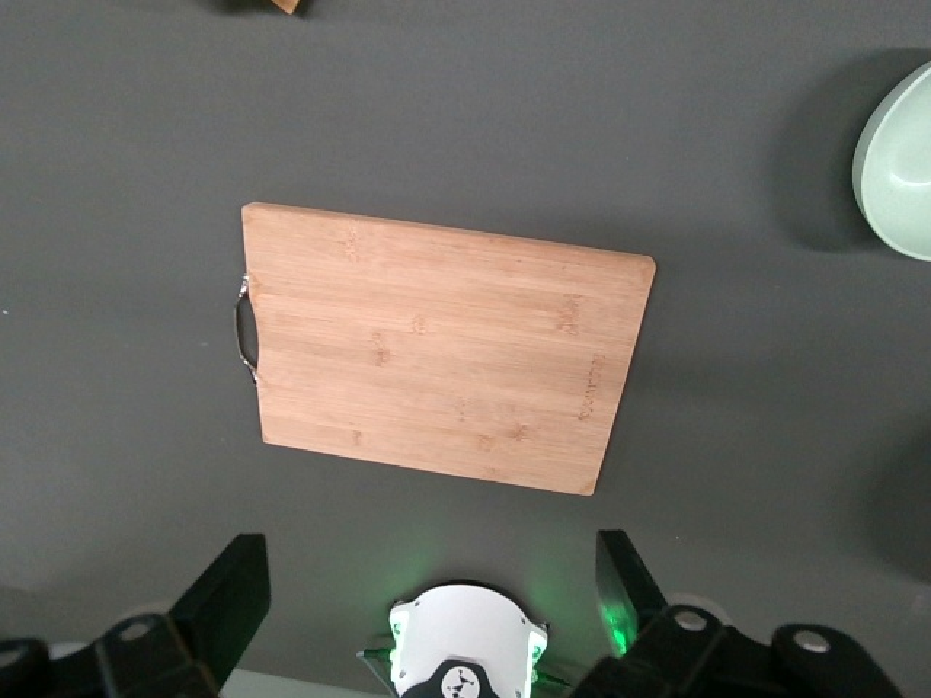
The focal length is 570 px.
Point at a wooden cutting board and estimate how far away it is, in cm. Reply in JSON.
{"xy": [425, 348], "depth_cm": 49.0}
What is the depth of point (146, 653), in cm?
9.8
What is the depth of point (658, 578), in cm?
60.1
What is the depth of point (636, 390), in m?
0.499
